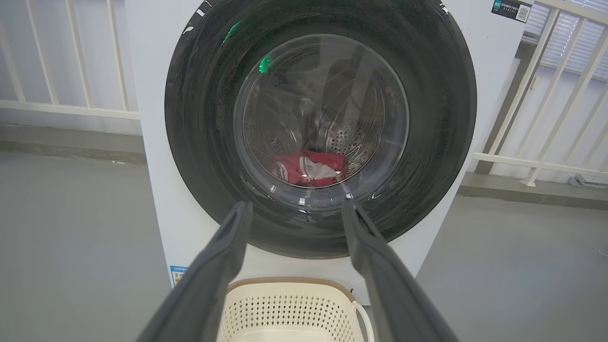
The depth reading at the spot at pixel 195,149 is 34.1 centimetres.
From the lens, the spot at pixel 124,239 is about 66.3 centimetres away.
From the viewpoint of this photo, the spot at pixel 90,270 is 55.5 centimetres away.
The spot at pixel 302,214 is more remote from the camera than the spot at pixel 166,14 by 13.5 centimetres.
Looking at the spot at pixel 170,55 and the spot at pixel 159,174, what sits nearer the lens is the spot at pixel 170,55.
